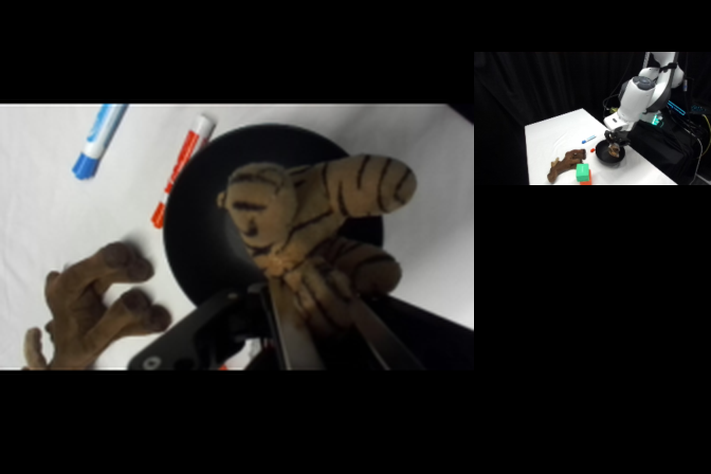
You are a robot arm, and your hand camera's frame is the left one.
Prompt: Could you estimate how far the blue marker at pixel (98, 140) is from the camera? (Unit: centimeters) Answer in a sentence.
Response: The blue marker at pixel (98, 140) has a depth from the camera of 26.4 centimeters.

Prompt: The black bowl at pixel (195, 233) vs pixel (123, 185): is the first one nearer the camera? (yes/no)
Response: Yes.

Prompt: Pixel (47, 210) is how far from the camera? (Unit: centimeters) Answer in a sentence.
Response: The z-distance from the camera to pixel (47, 210) is 30.7 centimeters.

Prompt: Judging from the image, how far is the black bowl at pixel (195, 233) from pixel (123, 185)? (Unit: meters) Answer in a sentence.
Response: The direct distance between the black bowl at pixel (195, 233) and pixel (123, 185) works out to 0.108 meters.

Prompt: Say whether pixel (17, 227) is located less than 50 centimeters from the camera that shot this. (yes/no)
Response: Yes.

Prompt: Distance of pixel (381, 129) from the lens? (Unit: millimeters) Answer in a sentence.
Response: Along the camera's viewing axis, pixel (381, 129) is 226 millimeters out.

